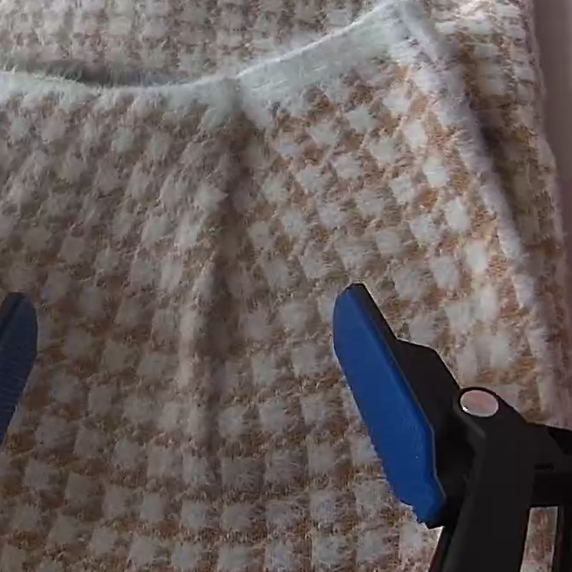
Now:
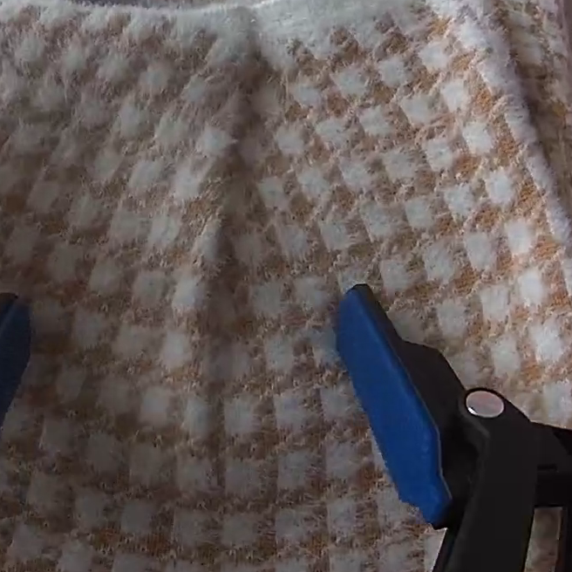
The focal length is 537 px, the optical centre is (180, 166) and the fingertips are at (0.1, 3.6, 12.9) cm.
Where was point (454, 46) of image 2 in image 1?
[413, 91]
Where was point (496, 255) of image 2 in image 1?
[459, 275]
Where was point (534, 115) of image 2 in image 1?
[496, 143]
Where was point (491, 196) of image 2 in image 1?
[450, 223]
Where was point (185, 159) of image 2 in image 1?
[185, 213]
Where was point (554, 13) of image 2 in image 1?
[521, 39]
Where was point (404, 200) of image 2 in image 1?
[374, 232]
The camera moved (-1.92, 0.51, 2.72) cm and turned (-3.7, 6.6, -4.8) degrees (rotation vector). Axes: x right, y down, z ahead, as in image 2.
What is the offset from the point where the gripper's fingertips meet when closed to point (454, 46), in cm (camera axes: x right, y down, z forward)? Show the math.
In image 1: (413, 91)
Lens distortion: too large to triangulate
Estimated depth ≈ 13.1 cm
Right of the camera ≈ 7.5 cm
Down from the camera ≈ -3.3 cm
Offset = (right, down, depth) − fingertips = (7.5, -3.3, 13.1) − (0.1, 3.6, 12.9) = (7.4, -6.9, 0.2) cm
Is that point where the fingertips would close? no
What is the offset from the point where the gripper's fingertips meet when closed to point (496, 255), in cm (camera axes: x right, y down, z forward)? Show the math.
In image 1: (459, 275)
Lens distortion: too large to triangulate
Estimated depth ≈ 11.1 cm
Right of the camera ≈ 7.6 cm
Down from the camera ≈ 2.1 cm
Offset = (right, down, depth) − fingertips = (7.6, 2.1, 11.1) − (0.1, 3.6, 12.9) = (7.5, -1.5, -1.8) cm
Is that point where the fingertips would close? no
